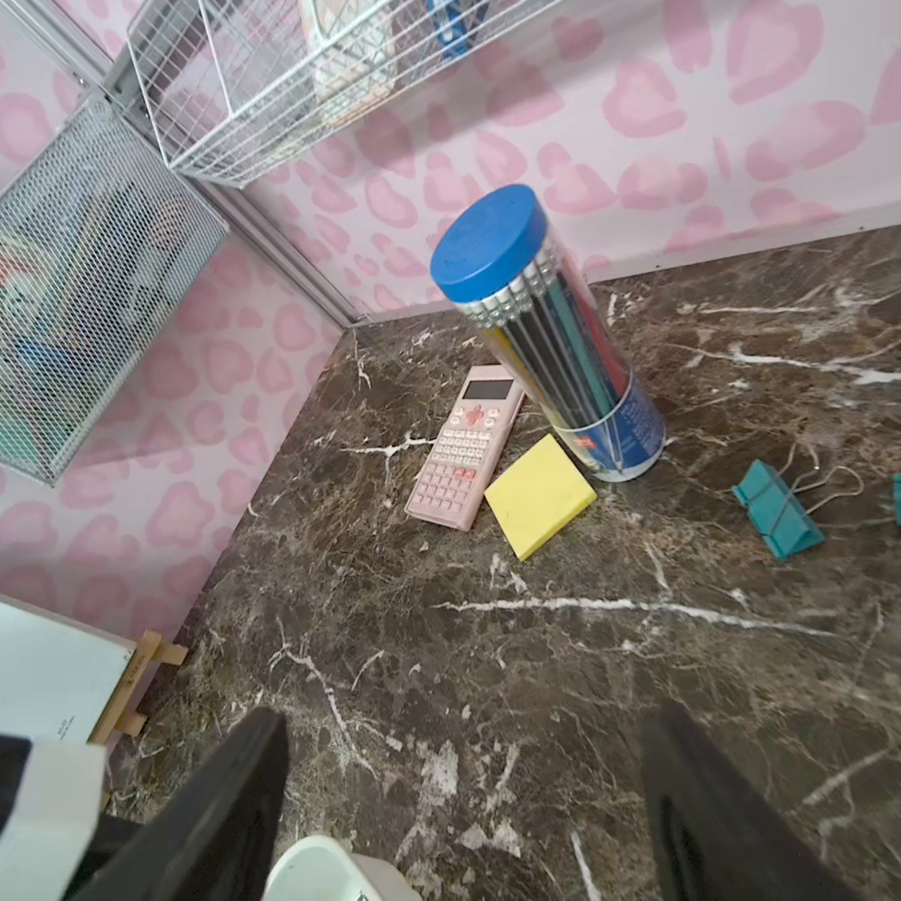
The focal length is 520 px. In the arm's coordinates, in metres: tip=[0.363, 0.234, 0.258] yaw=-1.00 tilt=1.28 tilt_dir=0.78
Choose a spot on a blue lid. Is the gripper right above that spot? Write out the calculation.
Blue lid: at (489, 244)
Spot straight below the gripper: (762, 873)
Offset right in the picture ~ -0.002 m
Offset up in the picture ~ 0.221 m
Picture right, in the arm's axes = (cos(yaw), sin(yaw)) = (cos(-1.00), sin(-1.00)) = (0.540, -0.841)
Picture up, in the arm's axes = (-sin(yaw), cos(yaw)) = (0.841, 0.540)
Move = offset right * picture right + offset up * picture up = -0.002 * (0.540, -0.841) + 0.221 * (0.841, 0.540) = (0.185, 0.121) m
Target = tip + move = (0.363, 0.234) + (0.185, 0.121) = (0.548, 0.355) m
Length of the move = sqrt(0.185**2 + 0.121**2) = 0.221 m
Lined up (within 0.02 m)? 0.221 >= 0.02, so no
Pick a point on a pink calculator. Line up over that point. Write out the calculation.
Pink calculator: at (458, 469)
Spot straight below the gripper: (762, 873)
Offset right in the picture ~ -0.152 m
Offset up in the picture ~ 0.282 m
Picture right, in the arm's axes = (cos(yaw), sin(yaw)) = (cos(-1.00), sin(-1.00)) = (0.540, -0.841)
Picture up, in the arm's axes = (-sin(yaw), cos(yaw)) = (0.841, 0.540)
Move = offset right * picture right + offset up * picture up = -0.152 * (0.540, -0.841) + 0.282 * (0.841, 0.540) = (0.155, 0.280) m
Target = tip + move = (0.363, 0.234) + (0.155, 0.280) = (0.518, 0.514) m
Length of the move = sqrt(0.155**2 + 0.280**2) = 0.320 m
Lined up to begin with (within 0.02 m)? 0.320 >= 0.02, so no
